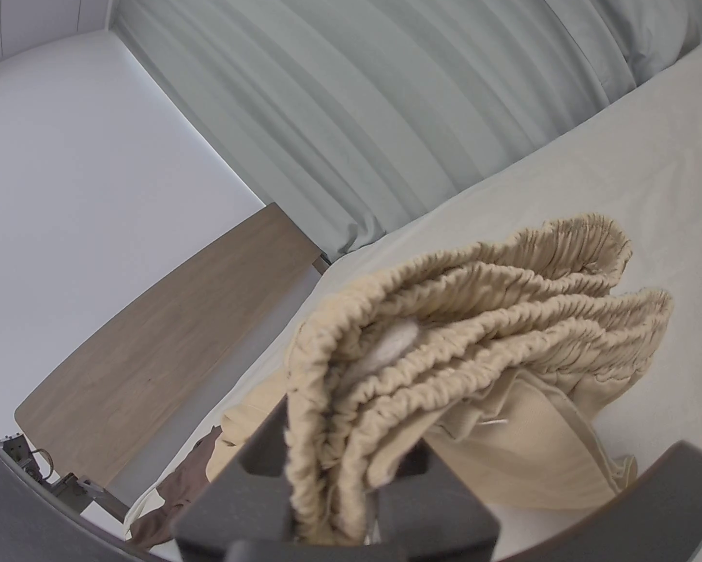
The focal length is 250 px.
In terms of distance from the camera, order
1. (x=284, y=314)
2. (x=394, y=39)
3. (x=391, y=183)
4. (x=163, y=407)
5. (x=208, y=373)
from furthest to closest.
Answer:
(x=284, y=314) > (x=391, y=183) > (x=208, y=373) > (x=163, y=407) > (x=394, y=39)

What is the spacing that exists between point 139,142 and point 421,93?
135.0cm

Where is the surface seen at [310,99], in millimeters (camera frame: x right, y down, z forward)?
(-159, -736, 858)

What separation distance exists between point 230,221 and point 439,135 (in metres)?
1.021

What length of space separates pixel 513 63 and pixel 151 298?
1.471 metres

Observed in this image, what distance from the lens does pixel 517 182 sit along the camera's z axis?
1.876 feet

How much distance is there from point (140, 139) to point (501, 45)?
5.300 feet

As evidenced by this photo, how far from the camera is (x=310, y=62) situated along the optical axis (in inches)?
28.24

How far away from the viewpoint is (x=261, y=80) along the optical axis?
0.834 m

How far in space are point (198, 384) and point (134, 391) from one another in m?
0.230

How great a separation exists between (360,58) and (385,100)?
0.569 ft

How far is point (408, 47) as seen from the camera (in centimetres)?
58.7

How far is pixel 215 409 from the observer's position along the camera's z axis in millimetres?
730

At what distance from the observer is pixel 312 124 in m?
0.914

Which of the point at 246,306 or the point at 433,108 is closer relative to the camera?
the point at 433,108

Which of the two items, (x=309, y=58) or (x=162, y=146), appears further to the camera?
(x=162, y=146)

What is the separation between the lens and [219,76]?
2.884 ft

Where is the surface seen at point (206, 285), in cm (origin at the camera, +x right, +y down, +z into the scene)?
(-58.6, 3.0, 93.2)

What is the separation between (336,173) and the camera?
1049 mm

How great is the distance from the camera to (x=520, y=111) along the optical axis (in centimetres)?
58.6

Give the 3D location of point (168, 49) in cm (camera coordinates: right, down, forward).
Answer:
(-101.0, -125.4, 81.6)

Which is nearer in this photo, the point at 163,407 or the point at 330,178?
the point at 163,407

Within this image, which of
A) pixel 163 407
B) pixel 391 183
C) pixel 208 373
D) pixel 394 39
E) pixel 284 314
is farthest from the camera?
pixel 284 314
